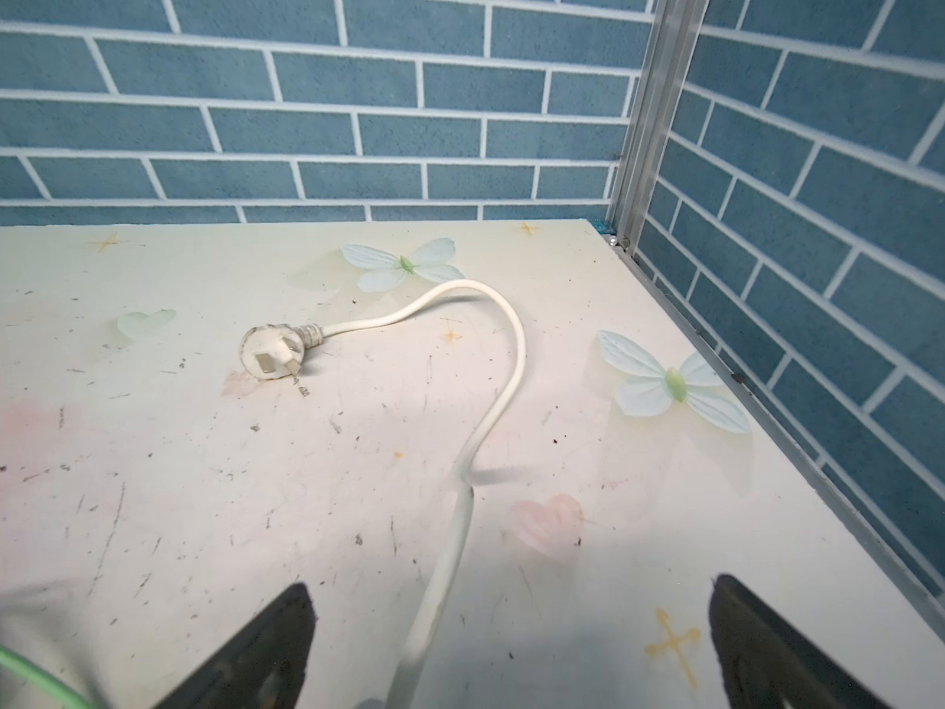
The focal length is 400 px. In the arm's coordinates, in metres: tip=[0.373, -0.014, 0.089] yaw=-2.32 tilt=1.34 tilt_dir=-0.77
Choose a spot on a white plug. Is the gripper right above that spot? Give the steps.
White plug: pixel (271, 355)
Going straight down, the gripper lands at: (486, 698)
Offset right in the image ~ -0.132 m
Offset up in the image ~ 0.149 m
Image right, in the arm's axes = (cos(yaw), sin(yaw)) = (cos(-2.32), sin(-2.32)) = (-0.681, -0.732)
Image up, in the arm's axes = (-sin(yaw), cos(yaw)) = (0.732, -0.681)
Move = offset right * image right + offset up * image up = -0.132 * (-0.681, -0.732) + 0.149 * (0.732, -0.681) = (0.199, -0.005) m
New position = tip + move = (0.373, -0.014) + (0.199, -0.005) = (0.572, -0.019) m
Distance to move = sqrt(0.199**2 + (-0.005)**2) = 0.199 m
Lined up (within 0.02 m)? 0.199 >= 0.02, so no
